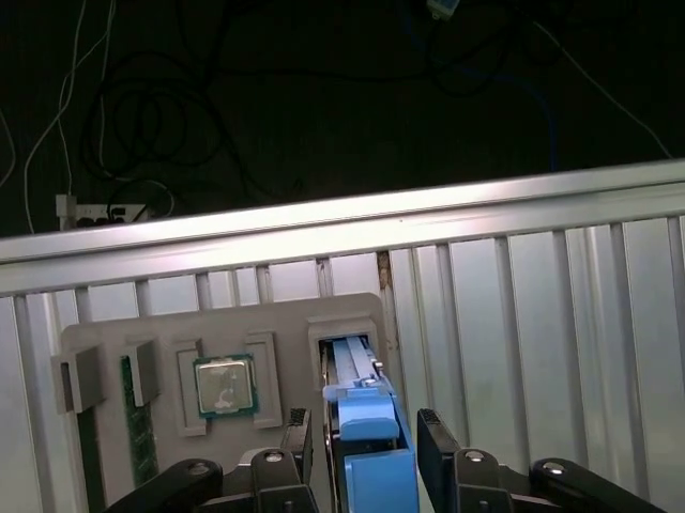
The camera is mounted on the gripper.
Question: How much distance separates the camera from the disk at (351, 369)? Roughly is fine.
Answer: 18 cm

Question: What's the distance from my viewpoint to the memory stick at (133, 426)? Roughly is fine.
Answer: 25 cm

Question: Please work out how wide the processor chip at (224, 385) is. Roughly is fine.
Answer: 4 cm

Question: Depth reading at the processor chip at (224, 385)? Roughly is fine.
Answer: 26 cm

